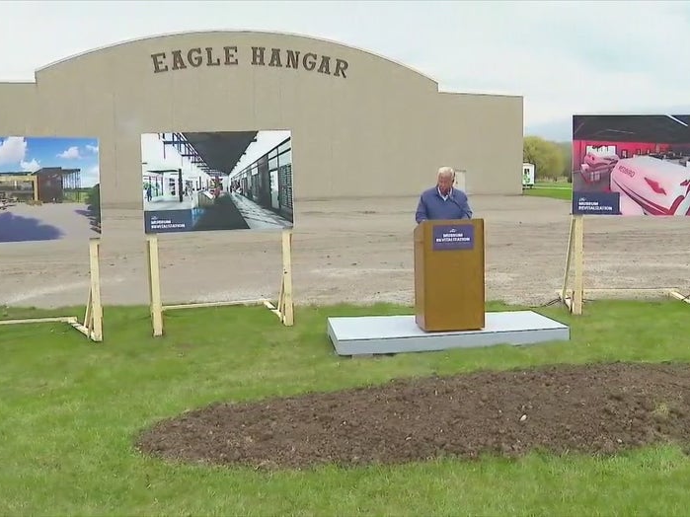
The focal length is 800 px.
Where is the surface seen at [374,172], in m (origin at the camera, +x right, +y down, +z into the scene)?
(1.38, -4.04, 37.19)

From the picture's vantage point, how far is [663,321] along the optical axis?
30.9 ft

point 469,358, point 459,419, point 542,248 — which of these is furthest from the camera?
point 542,248

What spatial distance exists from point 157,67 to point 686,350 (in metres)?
30.8

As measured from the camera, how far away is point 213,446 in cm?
494

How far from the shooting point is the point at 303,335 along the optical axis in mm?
8920

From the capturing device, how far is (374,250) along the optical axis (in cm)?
2014

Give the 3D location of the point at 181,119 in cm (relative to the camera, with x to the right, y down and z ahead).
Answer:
(-719, -608, 3485)

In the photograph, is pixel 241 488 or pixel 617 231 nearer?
pixel 241 488

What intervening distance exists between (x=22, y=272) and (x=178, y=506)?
14.1 metres

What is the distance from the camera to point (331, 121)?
3672 cm

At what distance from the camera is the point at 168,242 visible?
22.9 meters

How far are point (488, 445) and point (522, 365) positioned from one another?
2255mm

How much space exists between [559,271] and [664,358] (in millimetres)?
7977

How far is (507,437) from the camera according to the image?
491cm

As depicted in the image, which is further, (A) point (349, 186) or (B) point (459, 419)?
(A) point (349, 186)

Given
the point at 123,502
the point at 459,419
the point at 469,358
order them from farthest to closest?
the point at 469,358 → the point at 459,419 → the point at 123,502

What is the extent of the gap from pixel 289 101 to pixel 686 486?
33.1m

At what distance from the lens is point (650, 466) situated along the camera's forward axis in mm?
4615

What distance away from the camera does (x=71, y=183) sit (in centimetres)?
879

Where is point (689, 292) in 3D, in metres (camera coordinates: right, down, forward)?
(5.22, 0.52, 12.06)

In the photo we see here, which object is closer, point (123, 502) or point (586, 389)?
point (123, 502)

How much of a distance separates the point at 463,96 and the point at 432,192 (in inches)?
1240
